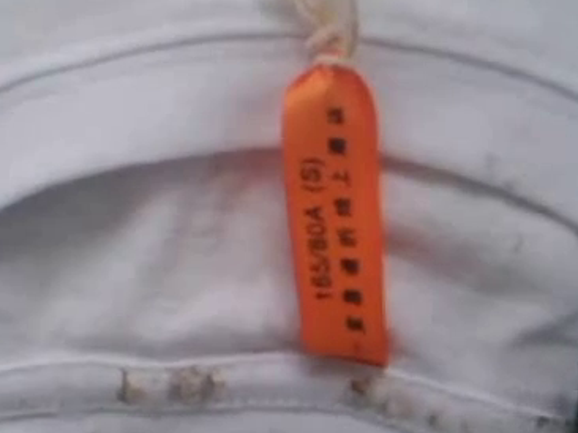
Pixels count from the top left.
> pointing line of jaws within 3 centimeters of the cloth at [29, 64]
no
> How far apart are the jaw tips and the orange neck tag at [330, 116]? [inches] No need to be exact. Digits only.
2
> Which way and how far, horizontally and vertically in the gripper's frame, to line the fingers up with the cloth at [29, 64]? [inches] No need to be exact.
left 2, up 2
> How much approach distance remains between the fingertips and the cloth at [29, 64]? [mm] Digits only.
25
